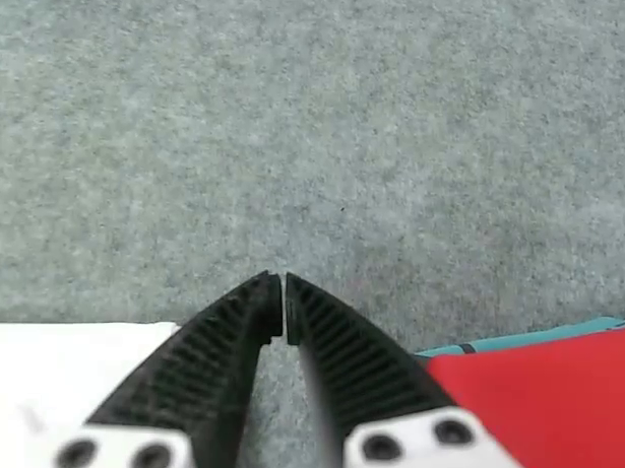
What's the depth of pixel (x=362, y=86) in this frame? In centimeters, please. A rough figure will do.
22 centimeters
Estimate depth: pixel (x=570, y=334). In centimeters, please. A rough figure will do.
18 centimeters
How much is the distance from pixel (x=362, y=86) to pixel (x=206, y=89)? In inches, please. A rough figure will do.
3 inches
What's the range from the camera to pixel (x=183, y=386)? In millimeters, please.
90 millimeters
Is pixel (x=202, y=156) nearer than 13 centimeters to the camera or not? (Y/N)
N
